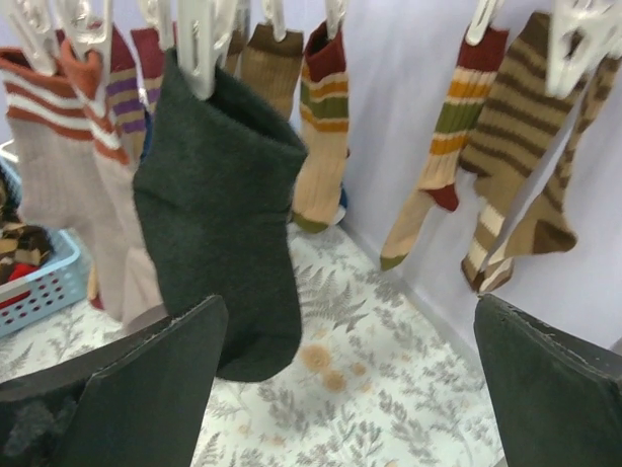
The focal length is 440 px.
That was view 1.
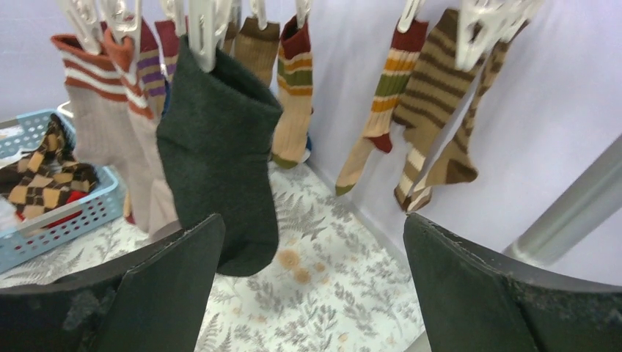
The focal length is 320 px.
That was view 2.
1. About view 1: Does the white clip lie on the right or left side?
left
